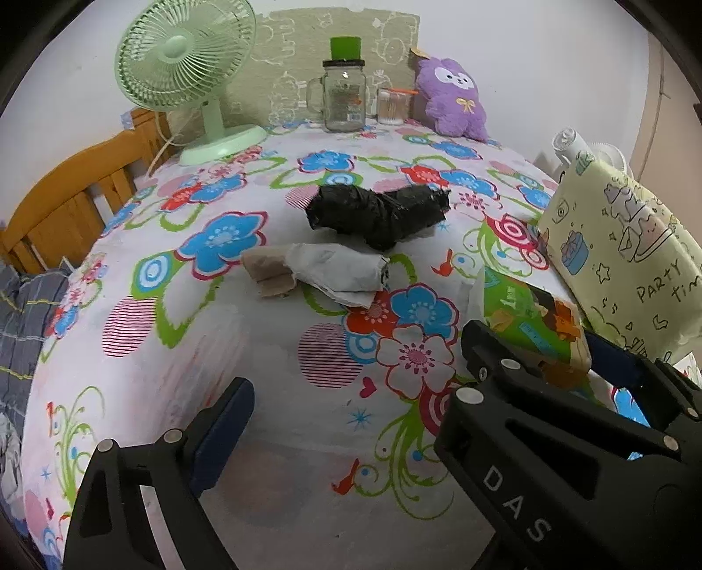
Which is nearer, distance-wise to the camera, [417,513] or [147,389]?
[417,513]

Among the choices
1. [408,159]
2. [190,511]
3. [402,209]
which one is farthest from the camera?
[408,159]

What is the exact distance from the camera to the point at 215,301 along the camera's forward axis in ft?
0.52

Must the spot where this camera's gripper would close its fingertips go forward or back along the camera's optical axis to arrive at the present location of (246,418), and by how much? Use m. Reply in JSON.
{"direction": "back", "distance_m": 0.031}

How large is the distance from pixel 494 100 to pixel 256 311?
0.75 m

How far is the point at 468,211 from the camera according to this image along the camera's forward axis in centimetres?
22.9

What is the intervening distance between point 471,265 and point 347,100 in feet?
1.22

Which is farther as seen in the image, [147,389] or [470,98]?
[470,98]

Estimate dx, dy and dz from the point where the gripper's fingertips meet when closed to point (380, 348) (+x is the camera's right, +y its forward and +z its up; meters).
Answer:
(0.014, 0.009, 0.013)

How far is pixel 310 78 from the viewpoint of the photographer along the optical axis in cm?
40.8

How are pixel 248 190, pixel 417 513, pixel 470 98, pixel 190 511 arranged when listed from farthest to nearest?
1. pixel 470 98
2. pixel 248 190
3. pixel 417 513
4. pixel 190 511

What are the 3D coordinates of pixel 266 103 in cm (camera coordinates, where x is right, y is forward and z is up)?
(-18.5, 43.1, 43.0)

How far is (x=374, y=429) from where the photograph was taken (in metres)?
0.11

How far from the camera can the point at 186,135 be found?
0.42m

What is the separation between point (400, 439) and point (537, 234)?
20.7 centimetres

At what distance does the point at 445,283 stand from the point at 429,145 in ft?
1.04

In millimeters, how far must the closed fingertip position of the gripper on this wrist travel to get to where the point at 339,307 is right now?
44

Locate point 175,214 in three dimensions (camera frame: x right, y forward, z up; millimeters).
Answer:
(-197, 238, 102)

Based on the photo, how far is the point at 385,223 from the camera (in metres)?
0.18

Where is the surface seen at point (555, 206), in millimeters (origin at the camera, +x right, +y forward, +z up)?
(164, 163, 82)

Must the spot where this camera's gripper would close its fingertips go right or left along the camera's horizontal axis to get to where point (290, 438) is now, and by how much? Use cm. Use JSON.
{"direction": "left", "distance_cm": 2.8}

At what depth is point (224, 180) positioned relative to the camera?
28.3 centimetres

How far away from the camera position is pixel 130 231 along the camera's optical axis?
22.5 cm

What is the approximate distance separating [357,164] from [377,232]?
0.17 m

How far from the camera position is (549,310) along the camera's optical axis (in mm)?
118

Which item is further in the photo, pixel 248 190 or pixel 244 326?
pixel 248 190

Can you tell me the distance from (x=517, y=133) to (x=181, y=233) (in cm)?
83.3
